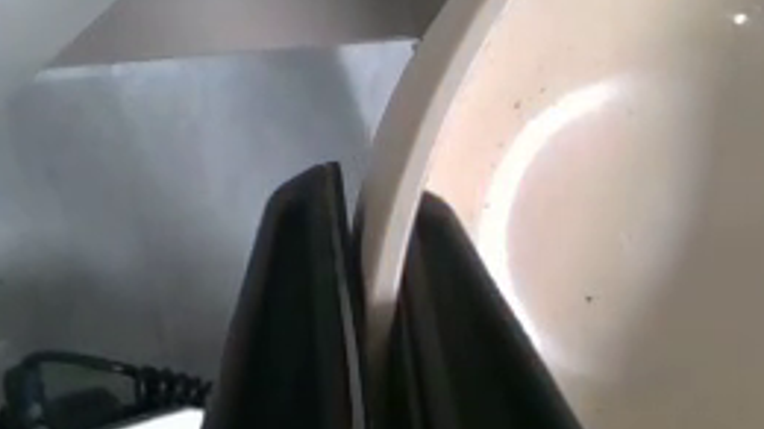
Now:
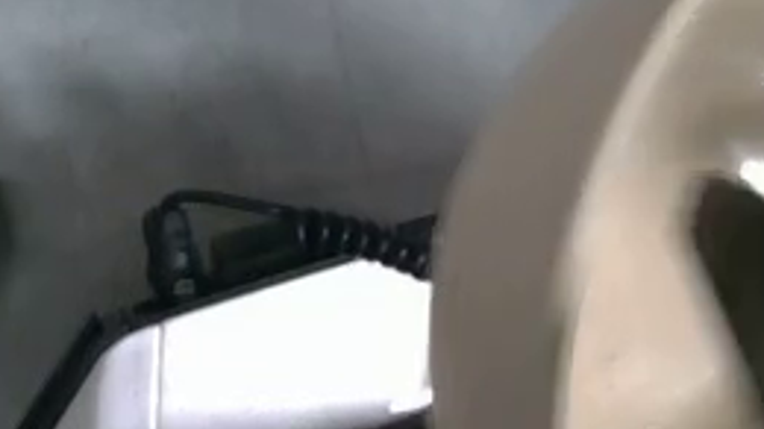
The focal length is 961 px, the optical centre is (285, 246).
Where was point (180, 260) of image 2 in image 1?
[36, 410]
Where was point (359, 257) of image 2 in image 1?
[188, 406]
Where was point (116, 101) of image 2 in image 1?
out of view
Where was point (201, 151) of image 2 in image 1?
[21, 328]
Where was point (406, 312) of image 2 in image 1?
out of view
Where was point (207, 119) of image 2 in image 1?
[28, 300]
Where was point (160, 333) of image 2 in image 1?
out of view
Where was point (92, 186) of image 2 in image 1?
out of view
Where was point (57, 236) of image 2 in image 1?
out of view
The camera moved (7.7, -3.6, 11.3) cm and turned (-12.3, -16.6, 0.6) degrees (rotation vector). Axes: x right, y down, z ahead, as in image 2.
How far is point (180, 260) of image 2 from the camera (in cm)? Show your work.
Match in image 1: (36, 410)
Lens distortion: small
Corrected for the turn = (36, 410) rotated by (12.3, 16.6, -0.6) degrees = (323, 200)
Disparity in x = 323 - 180 = 143 px
Pixels from centre = 323 - 285 = 38 px
Depth = (focal length · move right - pixels from centre · move ahead) / disparity = (961 · 7.7 - 38 · 11.3) / 143 = (7399.7 - 429.4) / 143 = 6970.3 / 143 = 48.7 cm
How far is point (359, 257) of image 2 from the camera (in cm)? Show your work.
Match in image 1: (188, 406)
Lens distortion: small
Corrected for the turn = (188, 406) rotated by (12.3, 16.6, -0.6) degrees = (470, 197)
Disparity in x = 470 - 359 = 111 px
Pixels from centre = 470 - 285 = 185 px
Depth = (focal length · move right - pixels from centre · move ahead) / disparity = (961 · 7.7 - 185 · 11.3) / 111 = (7399.7 - 2090.5) / 111 = 5309.2 / 111 = 47.8 cm
